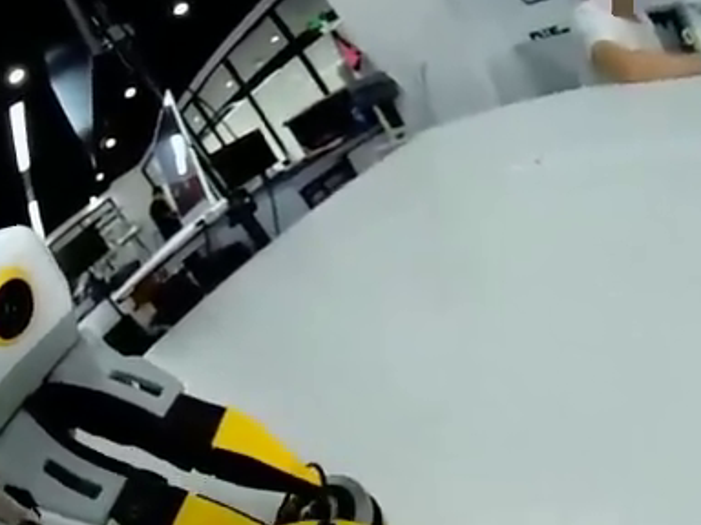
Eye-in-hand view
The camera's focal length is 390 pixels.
**Find the depth of point [329, 62]. No need to be exact.**
2.92 metres

**Estimate the camera's range to point [318, 294]. No need to be exact.**
0.36 metres

**From the camera's viewpoint, is point [336, 378] closer in than point [353, 234]? Reply YES or NO.**
YES

**Please report the distance between the lens and point [528, 261]. No need to be exact.**
0.24 metres

**How far is point [528, 261] to point [506, 325]? No need to be exact.**
0.06 metres

